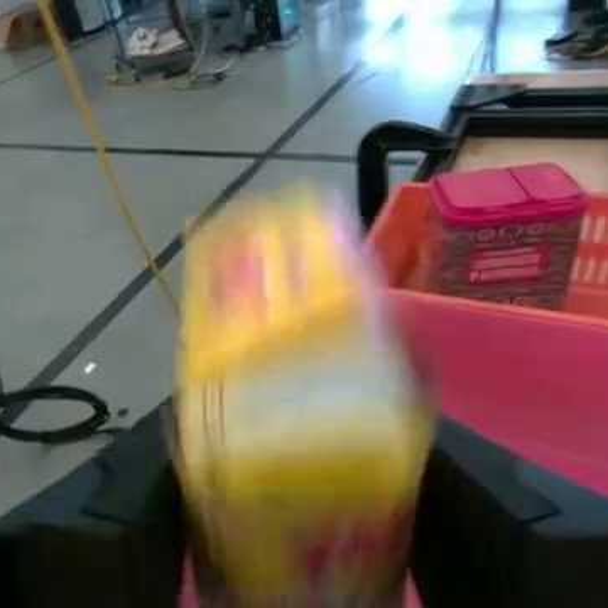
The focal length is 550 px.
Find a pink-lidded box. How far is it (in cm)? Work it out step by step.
Position in the image: (509, 228)
Edge pixels: (432, 220), (578, 240)
Span in the image = √((578 - 432)² + (240 - 220)²) = 147 px
Physical span ≈ 6.8 cm
Distance = focal length × physical span / span in the image = 550 × 6.8 / 147 = 25.4 cm
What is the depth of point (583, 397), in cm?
21.7
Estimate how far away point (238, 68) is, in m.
3.922
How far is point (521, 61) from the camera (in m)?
3.020
